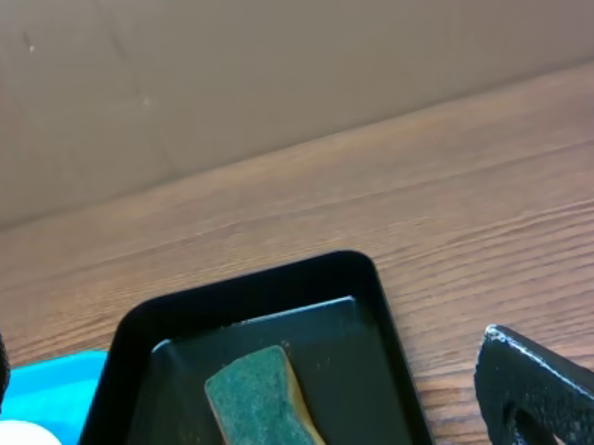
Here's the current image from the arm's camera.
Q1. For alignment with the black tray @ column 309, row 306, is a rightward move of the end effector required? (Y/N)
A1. Y

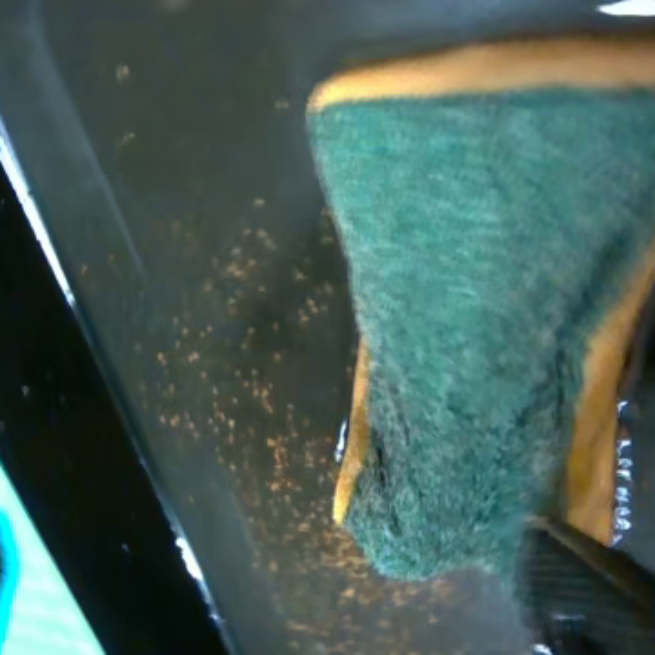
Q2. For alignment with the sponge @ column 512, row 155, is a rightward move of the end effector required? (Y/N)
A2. Y

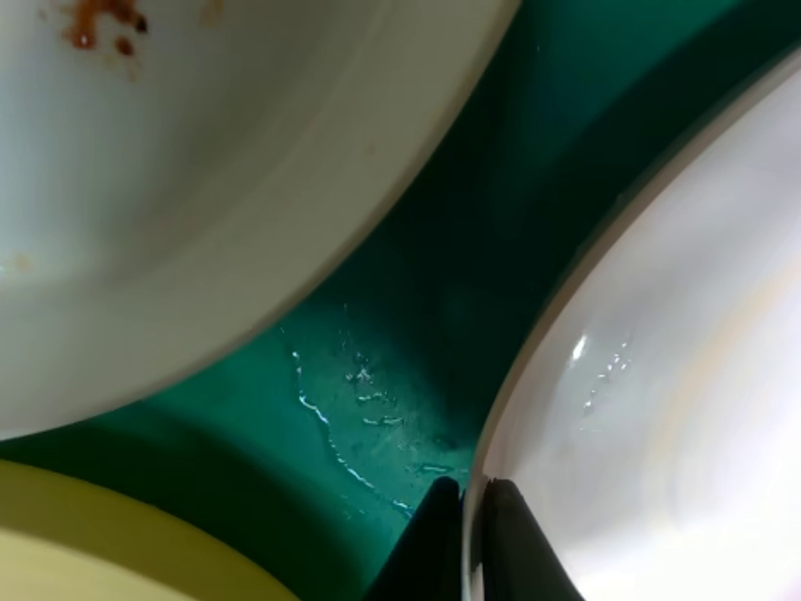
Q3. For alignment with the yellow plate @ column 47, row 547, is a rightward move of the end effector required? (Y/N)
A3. N

